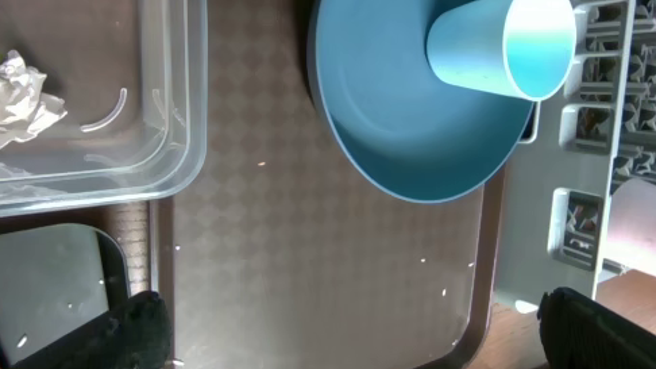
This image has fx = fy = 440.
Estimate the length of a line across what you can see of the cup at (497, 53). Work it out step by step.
Real size ≈ 10.0 cm
Edges: (436, 75), (575, 27)
Size in pixels = √((575 − 436)² + (75 − 27)²) = 147 px
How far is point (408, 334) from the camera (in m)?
0.38
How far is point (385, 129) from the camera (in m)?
0.33
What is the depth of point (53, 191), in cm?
15.4
